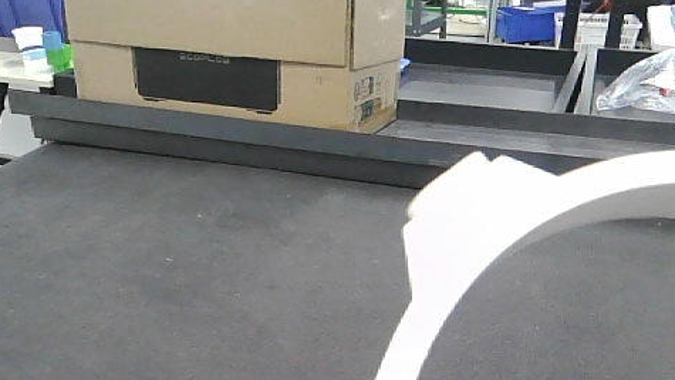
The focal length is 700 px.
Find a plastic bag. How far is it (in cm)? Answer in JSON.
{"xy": [664, 83], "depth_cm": 155.4}
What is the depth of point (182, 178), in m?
1.048
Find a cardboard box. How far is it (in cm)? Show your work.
Pixel: (174, 33)
Opposite edges: (68, 30), (401, 50)
Size in pixels = sqrt((401 - 68)**2 + (50 - 30)**2) = 334 px
Real size ~ 51.6 cm
Depth = focal length * real size / size in pixels = 700 * 51.6 / 334 = 108.1 cm
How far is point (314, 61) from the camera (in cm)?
99.3
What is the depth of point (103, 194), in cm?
100.2
